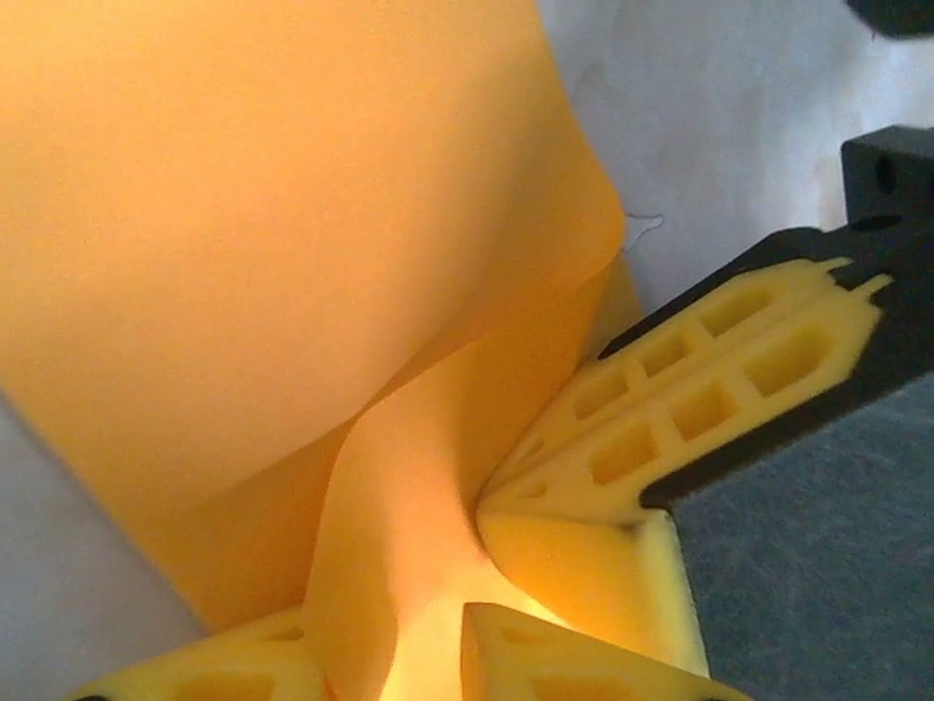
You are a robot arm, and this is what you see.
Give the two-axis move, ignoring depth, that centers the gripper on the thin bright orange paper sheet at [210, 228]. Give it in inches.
Left: 1.0 in; up: 2.2 in.
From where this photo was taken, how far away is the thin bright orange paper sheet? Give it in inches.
Roughly 3.2 in.
